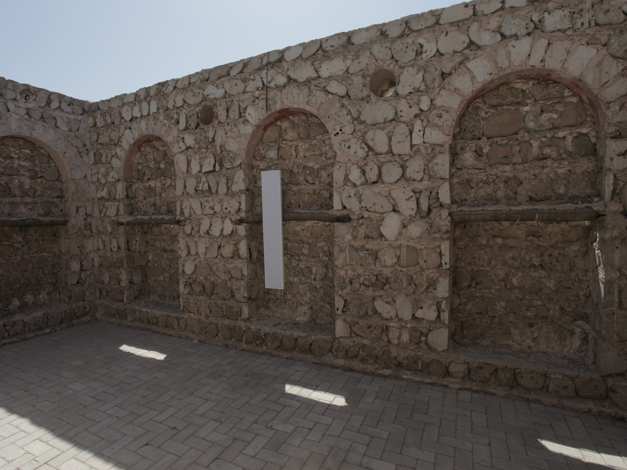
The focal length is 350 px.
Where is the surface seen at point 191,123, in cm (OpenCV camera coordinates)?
(-182, -166, 508)

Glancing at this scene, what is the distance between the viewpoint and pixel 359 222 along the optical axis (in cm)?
409

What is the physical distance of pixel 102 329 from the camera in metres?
5.77

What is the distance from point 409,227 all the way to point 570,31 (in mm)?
2290

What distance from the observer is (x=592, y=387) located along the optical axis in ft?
11.0

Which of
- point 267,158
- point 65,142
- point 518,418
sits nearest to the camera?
point 518,418

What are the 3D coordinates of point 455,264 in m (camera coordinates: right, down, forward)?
(1.63, 0.34, 4.04)

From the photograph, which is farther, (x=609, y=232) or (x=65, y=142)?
(x=65, y=142)

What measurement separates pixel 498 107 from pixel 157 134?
477 centimetres

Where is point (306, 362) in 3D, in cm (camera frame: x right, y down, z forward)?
(-9, 162, 441)

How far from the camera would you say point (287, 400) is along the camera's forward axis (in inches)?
138

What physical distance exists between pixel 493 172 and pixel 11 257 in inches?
282

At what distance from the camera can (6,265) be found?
17.8ft

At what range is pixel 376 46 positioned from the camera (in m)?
3.91

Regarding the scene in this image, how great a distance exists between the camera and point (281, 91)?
444 cm

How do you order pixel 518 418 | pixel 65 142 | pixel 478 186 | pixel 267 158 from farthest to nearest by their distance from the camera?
1. pixel 65 142
2. pixel 267 158
3. pixel 478 186
4. pixel 518 418

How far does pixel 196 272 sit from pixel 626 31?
5.51 m

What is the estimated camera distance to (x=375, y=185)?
157 inches

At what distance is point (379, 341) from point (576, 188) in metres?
2.55

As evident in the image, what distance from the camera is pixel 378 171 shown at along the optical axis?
13.0 ft

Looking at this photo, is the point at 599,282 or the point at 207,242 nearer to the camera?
the point at 599,282

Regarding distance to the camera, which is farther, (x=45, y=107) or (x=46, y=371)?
(x=45, y=107)

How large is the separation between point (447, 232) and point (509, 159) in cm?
101
